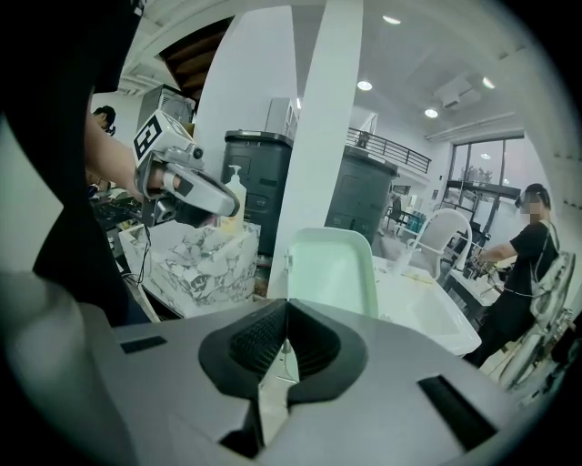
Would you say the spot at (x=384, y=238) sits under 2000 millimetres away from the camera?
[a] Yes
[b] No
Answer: a
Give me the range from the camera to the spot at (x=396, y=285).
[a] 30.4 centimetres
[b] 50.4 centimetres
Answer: b
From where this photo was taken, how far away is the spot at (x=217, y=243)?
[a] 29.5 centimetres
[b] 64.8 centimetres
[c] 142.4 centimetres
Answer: b
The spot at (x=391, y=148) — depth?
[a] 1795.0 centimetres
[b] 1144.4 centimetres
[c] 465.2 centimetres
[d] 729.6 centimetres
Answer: c
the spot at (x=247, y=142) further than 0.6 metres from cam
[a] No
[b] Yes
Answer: b
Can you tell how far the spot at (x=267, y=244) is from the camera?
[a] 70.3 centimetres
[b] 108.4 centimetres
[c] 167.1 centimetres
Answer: b
